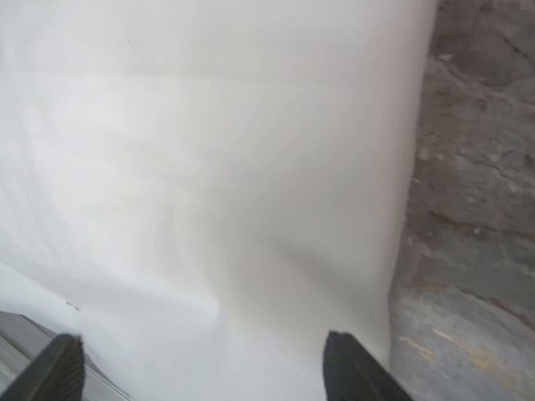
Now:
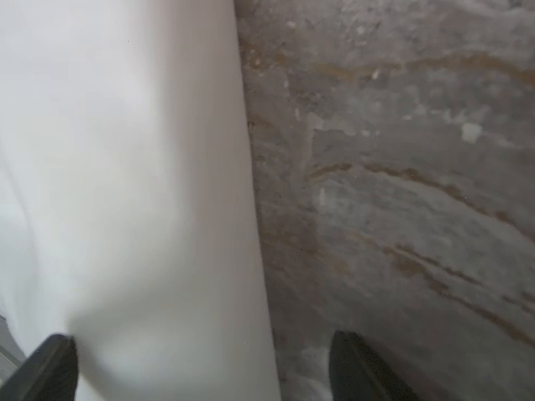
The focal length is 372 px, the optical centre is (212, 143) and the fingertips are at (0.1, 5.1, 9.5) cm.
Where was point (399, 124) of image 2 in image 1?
[489, 267]
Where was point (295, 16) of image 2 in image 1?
[420, 176]
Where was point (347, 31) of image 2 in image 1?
[460, 197]
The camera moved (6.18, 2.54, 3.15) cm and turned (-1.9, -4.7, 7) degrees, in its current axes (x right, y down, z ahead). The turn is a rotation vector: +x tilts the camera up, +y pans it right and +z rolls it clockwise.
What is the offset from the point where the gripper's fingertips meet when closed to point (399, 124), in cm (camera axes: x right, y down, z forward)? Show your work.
Same point in image 1: (489, 267)
Lens distortion: small
Without the rotation = (489, 267) rotated by (1.9, 4.7, -7) degrees = (550, 223)
Shift in x = 550 - 399 = 151 px
Pixels from centre = 550 - 212 = 338 px
Depth = (focal length * move right - pixels from centre * move ahead) / shift = (372 * 6.18 - 338 * 3.15) / 151 = (2298.96 - 1064.7) / 151 = 1234.26 / 151 = 8.2 cm
Right of the camera = (x - centre x) * depth / focal length = (399 - 212) * 8.2 / 372 = 4.1 cm
Down from the camera = (y - centre y) * depth / focal length = (124 - 143) * 8.2 / 372 = -0.4 cm
From the fingertips = (right, down, depth) - fingertips = (4.1, -0.4, 8.2) - (0.1, 5.1, 9.5) = (4.0, -5.5, -1.3) cm
If I closed now, would that point be between the fingertips? no
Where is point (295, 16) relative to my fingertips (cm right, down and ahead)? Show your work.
Same point in image 1: (420, 176)
Lens distortion: small
Without the rotation = (420, 176) rotated by (1.9, 4.7, -7) degrees = (464, 136)
Shift in x = 464 - 295 = 169 px
Pixels from centre = 464 - 212 = 252 px
Depth = (focal length * move right - pixels from centre * move ahead) / shift = (372 * 6.18 - 252 * 3.15) / 169 = (2298.96 - 793.8) / 169 = 1505.16 / 169 = 8.9 cm
Right of the camera ~ 2.0 cm
Down from the camera ~ -2.8 cm
From the fingertips = (right, down, depth) - fingertips = (2.0, -2.8, 8.9) - (0.1, 5.1, 9.5) = (1.9, -7.9, -0.6) cm
If I closed now, would that point be between the fingertips? no
